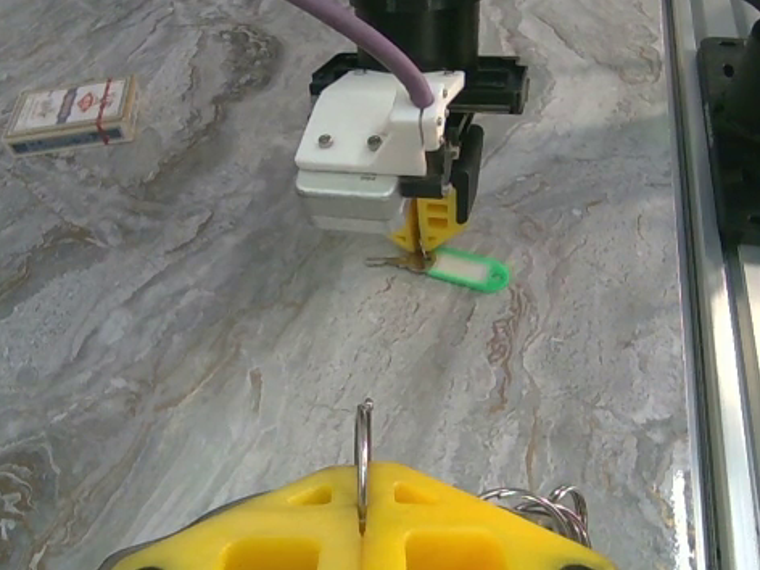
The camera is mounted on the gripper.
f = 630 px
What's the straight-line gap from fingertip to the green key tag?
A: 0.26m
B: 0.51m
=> A: 0.26m
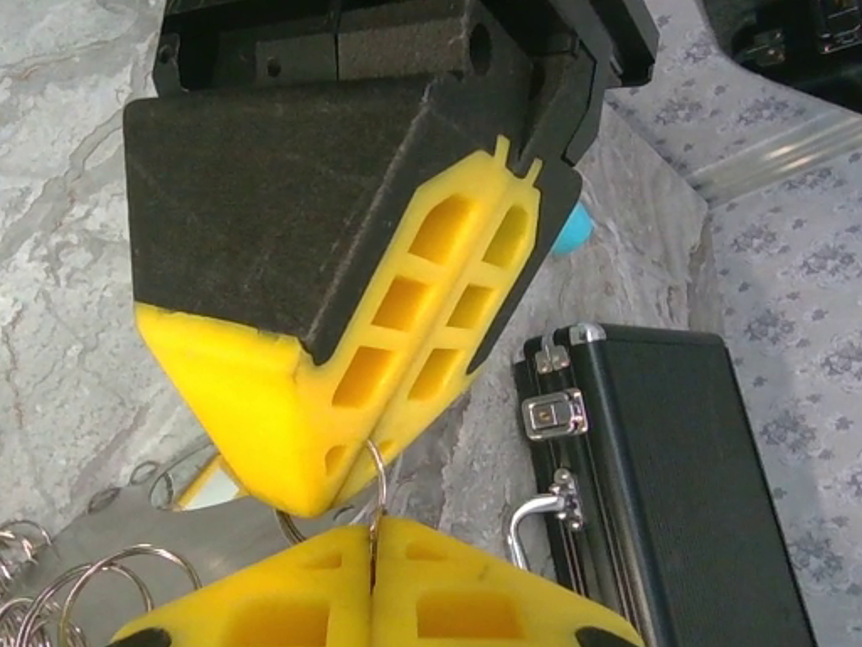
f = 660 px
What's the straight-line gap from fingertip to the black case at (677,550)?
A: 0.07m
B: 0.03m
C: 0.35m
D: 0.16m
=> C: 0.35m
